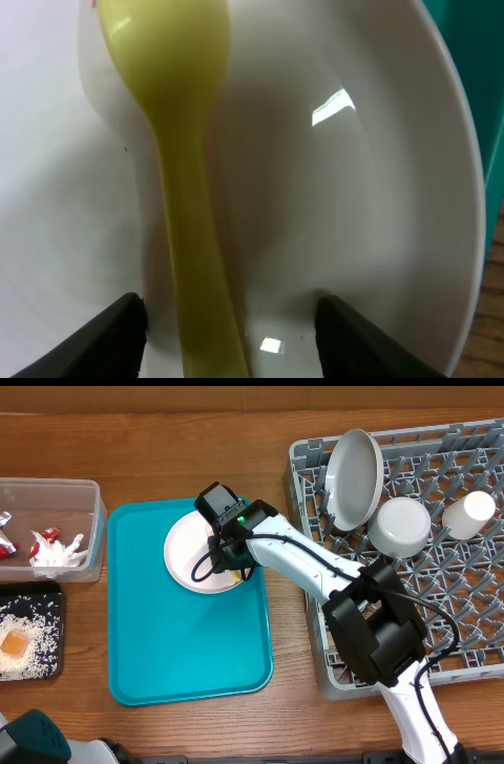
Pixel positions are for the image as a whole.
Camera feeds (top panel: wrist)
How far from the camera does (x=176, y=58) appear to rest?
0.08m

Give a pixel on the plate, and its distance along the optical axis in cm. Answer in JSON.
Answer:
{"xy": [371, 189], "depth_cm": 8.9}

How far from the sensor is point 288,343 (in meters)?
0.10

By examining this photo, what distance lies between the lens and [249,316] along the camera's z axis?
96mm

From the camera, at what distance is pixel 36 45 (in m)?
0.09

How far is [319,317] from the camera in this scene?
0.09 metres

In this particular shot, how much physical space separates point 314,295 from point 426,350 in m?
0.03

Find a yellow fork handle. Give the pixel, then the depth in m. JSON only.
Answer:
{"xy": [189, 210], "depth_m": 0.088}

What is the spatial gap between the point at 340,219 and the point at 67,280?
0.271ft

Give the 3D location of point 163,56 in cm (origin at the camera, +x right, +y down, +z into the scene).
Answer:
(-2.2, -3.3, 8.3)

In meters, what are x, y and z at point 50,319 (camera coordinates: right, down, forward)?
(-0.063, 0.041, 0.102)

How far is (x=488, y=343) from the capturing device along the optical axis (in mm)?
105

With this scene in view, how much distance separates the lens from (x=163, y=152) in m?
0.09

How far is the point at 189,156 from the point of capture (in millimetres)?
88

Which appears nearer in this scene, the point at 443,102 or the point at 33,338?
the point at 443,102

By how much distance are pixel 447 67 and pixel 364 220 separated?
40 millimetres
